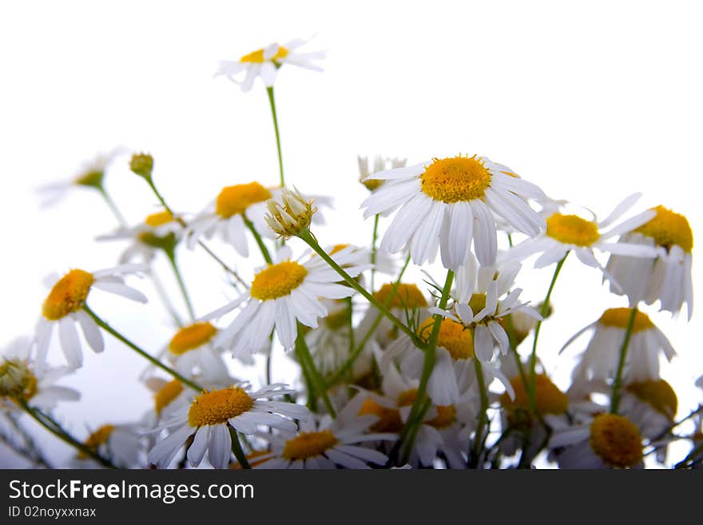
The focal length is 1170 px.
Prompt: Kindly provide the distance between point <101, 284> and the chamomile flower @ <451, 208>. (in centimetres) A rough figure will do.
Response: Estimated: 9 cm.

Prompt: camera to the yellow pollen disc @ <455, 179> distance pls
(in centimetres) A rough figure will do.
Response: Its depth is about 21 cm.

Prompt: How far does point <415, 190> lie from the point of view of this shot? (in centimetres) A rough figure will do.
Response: About 22 cm from the camera.

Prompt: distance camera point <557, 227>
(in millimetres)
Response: 241 mm.

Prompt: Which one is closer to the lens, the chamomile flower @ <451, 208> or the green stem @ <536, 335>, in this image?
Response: That's the chamomile flower.

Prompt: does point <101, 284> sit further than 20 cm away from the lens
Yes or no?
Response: Yes.

